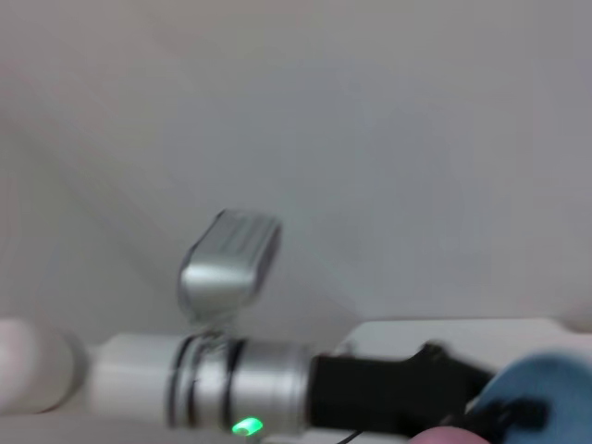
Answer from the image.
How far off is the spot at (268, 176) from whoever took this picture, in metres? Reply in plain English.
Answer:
The estimated depth of the spot at (268, 176) from the camera is 0.753 metres.
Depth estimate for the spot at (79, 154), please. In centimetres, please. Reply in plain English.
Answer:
The estimated depth of the spot at (79, 154) from the camera is 106.2 centimetres.
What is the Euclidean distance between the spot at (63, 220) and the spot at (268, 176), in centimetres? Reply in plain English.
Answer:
The direct distance between the spot at (63, 220) and the spot at (268, 176) works out to 59.6 centimetres.
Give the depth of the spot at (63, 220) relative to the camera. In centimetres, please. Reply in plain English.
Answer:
From the viewpoint of this photo, the spot at (63, 220) is 115.0 centimetres away.
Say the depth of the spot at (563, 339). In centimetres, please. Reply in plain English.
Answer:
Looking through the camera, the spot at (563, 339) is about 56.8 centimetres away.
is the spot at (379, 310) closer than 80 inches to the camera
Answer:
Yes.
